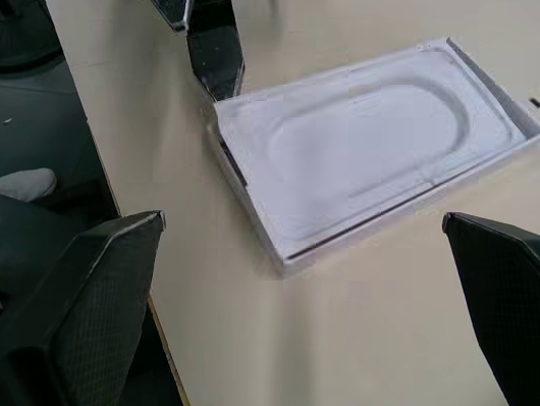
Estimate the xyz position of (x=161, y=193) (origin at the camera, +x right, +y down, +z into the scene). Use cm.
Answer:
(-6.4, -0.6, 23.5)

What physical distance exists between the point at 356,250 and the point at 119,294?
15.7 centimetres

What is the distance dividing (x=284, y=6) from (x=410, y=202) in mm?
198

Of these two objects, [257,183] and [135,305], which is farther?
[257,183]

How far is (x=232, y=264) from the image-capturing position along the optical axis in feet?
0.701

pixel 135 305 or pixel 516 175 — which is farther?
pixel 516 175

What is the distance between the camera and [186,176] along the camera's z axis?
241mm

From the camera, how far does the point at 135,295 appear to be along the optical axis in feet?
0.270

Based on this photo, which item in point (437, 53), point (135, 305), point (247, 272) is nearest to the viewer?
point (135, 305)

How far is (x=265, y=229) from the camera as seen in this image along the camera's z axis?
8.35 inches

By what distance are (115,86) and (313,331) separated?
0.705ft

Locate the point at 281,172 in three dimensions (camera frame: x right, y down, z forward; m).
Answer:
(0.007, -0.018, 0.235)

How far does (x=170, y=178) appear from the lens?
0.789 feet

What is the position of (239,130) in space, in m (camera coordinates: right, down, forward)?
(-0.019, -0.046, 0.246)

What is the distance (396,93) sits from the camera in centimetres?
26.5

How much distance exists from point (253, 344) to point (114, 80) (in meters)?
0.209

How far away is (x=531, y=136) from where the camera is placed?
0.798 feet

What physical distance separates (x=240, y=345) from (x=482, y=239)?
0.140 metres

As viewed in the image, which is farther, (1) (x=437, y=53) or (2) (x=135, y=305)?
(1) (x=437, y=53)

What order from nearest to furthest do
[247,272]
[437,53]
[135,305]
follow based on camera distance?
1. [135,305]
2. [247,272]
3. [437,53]

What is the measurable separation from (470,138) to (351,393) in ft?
0.554

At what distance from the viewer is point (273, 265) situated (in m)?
0.213

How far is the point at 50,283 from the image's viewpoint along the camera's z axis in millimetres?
61
